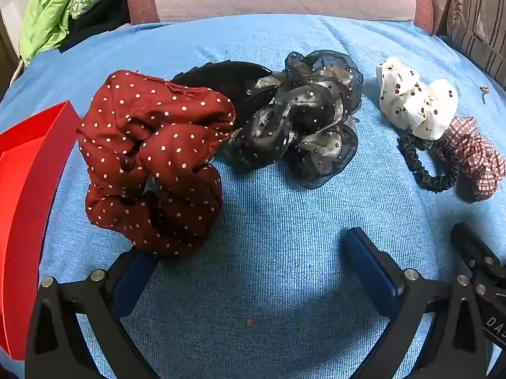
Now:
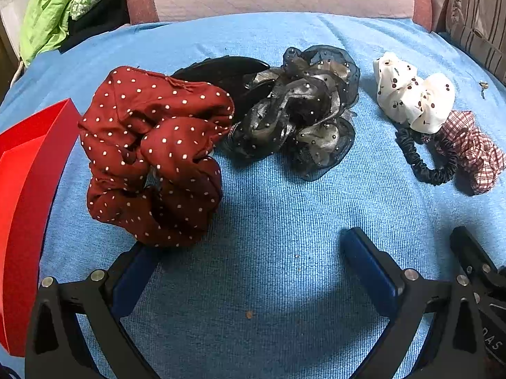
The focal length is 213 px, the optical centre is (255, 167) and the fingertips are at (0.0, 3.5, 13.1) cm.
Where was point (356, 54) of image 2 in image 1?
[358, 58]
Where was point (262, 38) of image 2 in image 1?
[264, 41]
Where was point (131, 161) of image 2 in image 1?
[129, 168]
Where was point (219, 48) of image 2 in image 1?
[220, 51]
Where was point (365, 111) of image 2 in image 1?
[367, 117]
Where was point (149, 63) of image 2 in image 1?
[149, 65]
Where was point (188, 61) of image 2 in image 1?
[189, 64]
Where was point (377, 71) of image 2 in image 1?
[380, 77]
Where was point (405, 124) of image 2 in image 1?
[407, 130]
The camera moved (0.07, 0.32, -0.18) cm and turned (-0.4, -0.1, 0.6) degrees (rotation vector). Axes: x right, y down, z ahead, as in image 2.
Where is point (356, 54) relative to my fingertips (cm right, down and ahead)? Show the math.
Match in image 1: (358, 58)
Lens distortion: too large to triangulate
Depth ~ 21.1 cm
Right of the camera ~ 12.3 cm
Down from the camera ~ -13.8 cm
From the fingertips = (right, down, depth) - fingertips = (12.3, -13.8, 21.1) - (0.0, 3.5, 13.1) = (12.3, -17.3, 8.0) cm
Between the fingers? no
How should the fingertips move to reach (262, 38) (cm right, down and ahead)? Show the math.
Match in image 1: (264, 41)
Lens distortion: too large to triangulate
Depth ~ 23.8 cm
Right of the camera ~ 1.0 cm
Down from the camera ~ -16.7 cm
From the fingertips = (right, down, depth) - fingertips = (1.0, -16.7, 23.8) - (0.0, 3.5, 13.1) = (1.0, -20.2, 10.7) cm
Between the fingers? no
